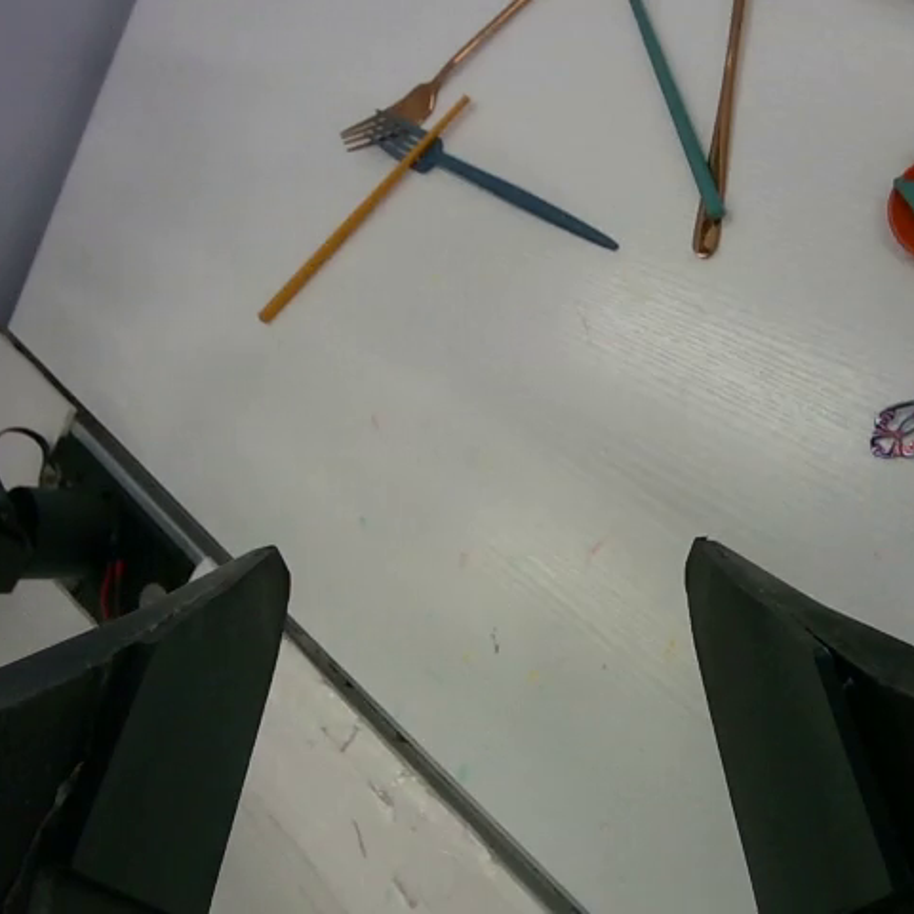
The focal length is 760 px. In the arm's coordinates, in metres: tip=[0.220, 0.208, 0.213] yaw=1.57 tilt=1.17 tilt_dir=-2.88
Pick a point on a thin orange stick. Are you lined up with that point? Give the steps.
Thin orange stick: pixel (391, 179)
Going straight down, the gripper lands at: (746, 596)
Error right in the image: about -0.183 m
Error up in the image: about 0.247 m
Image right, in the arm's axes = (cos(yaw), sin(yaw)) = (cos(1.57), sin(1.57)) = (0.001, 1.000)
Image up, in the arm's axes = (-sin(yaw), cos(yaw)) = (-1.000, 0.001)
Move = error right * image right + error up * image up = -0.183 * (0.001, 1.000) + 0.247 * (-1.000, 0.001) = (-0.247, -0.183) m
New position = tip + move = (0.220, 0.208) + (-0.247, -0.183) = (-0.027, 0.025) m
Length of the move = sqrt((-0.247)^2 + (-0.183)^2) = 0.307 m
Lined up (within 0.02 m)? 0.307 >= 0.02, so no
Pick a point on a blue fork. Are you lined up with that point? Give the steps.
Blue fork: pixel (397, 143)
Going straight down, the gripper lands at: (746, 596)
Error right in the image: about -0.180 m
Error up in the image: about 0.271 m
Image right, in the arm's axes = (cos(yaw), sin(yaw)) = (cos(1.57), sin(1.57)) = (0.001, 1.000)
Image up, in the arm's axes = (-sin(yaw), cos(yaw)) = (-1.000, 0.001)
Move = error right * image right + error up * image up = -0.180 * (0.001, 1.000) + 0.271 * (-1.000, 0.001) = (-0.271, -0.180) m
New position = tip + move = (0.220, 0.208) + (-0.271, -0.180) = (-0.051, 0.028) m
Length of the move = sqrt((-0.271)^2 + (-0.180)^2) = 0.325 m
Lined up (within 0.02 m)? 0.325 >= 0.02, so no
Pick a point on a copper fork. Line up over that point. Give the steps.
Copper fork: pixel (414, 109)
Going straight down, the gripper lands at: (746, 596)
Error right in the image: about -0.166 m
Error up in the image: about 0.288 m
Image right, in the arm's axes = (cos(yaw), sin(yaw)) = (cos(1.57), sin(1.57)) = (0.001, 1.000)
Image up, in the arm's axes = (-sin(yaw), cos(yaw)) = (-1.000, 0.001)
Move = error right * image right + error up * image up = -0.166 * (0.001, 1.000) + 0.288 * (-1.000, 0.001) = (-0.288, -0.166) m
New position = tip + move = (0.220, 0.208) + (-0.288, -0.166) = (-0.068, 0.042) m
Length of the move = sqrt((-0.288)^2 + (-0.166)^2) = 0.332 m
Lined up already (within 0.02 m)? 0.332 >= 0.02, so no
